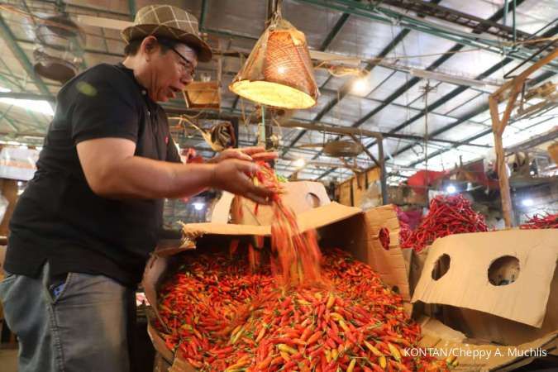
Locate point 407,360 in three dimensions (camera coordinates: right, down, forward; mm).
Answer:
(557, 760, 1479)

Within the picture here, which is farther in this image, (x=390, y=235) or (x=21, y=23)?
(x=21, y=23)

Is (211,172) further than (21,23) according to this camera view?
No

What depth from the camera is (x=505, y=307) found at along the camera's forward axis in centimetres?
150

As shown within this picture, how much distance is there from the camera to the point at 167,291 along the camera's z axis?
1889mm

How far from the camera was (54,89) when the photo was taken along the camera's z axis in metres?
10.9

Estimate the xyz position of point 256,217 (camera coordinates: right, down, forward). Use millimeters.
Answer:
(-190, 264, 2900)

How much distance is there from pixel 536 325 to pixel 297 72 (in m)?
1.85

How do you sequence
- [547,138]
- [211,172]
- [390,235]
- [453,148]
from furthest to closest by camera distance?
1. [453,148]
2. [547,138]
3. [390,235]
4. [211,172]

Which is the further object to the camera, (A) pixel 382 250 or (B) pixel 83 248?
(A) pixel 382 250

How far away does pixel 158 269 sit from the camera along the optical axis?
1838 millimetres

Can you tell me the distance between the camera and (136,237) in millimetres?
1576

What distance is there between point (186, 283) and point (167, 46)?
1.28m

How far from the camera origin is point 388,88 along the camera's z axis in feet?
33.9

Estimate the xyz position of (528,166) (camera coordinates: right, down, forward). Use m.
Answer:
(6.76, -0.53, 9.22)

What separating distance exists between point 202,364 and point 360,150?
6340 millimetres

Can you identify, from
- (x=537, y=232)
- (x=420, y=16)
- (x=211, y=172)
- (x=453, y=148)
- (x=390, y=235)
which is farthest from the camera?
(x=453, y=148)

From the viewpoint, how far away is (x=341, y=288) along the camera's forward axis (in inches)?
84.0

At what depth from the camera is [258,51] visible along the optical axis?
7.47ft

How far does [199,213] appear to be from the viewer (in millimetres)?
18078

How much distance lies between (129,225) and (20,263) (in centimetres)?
42

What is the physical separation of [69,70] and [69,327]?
5.31 meters

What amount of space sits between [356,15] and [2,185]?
26.0ft
